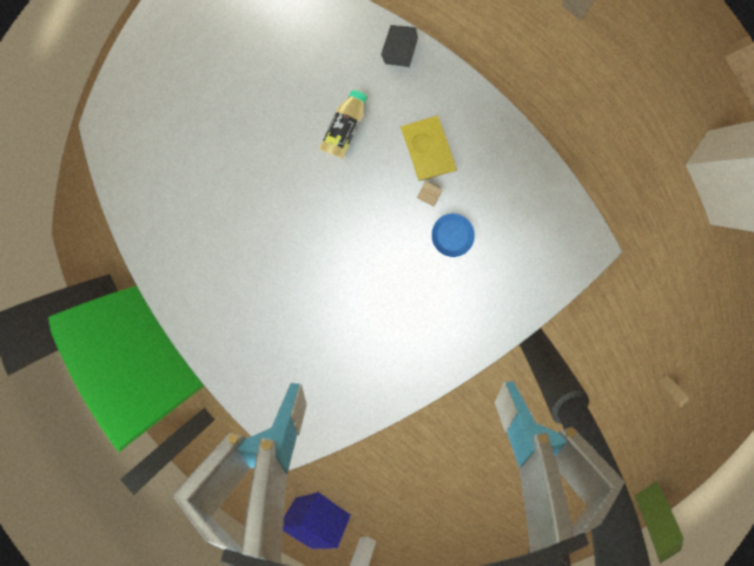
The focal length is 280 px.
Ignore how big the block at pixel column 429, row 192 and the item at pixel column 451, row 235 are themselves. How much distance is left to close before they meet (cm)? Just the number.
1.8
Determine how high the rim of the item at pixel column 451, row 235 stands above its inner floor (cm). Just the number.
1.2
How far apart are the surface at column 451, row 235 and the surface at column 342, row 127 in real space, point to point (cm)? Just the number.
24.6
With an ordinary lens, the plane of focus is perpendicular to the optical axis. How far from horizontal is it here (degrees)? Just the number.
20
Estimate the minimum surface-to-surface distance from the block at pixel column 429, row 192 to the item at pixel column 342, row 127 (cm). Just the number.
13.9
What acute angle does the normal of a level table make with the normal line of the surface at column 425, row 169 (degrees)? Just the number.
0
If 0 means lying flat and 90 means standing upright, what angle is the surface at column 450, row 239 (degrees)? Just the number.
0
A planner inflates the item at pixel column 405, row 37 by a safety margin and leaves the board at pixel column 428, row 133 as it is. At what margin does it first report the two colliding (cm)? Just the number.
11.0
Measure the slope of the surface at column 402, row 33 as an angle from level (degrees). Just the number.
0
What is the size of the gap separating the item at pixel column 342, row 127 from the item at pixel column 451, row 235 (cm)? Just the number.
18.3
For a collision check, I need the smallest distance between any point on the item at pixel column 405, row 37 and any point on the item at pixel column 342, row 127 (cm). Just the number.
7.8
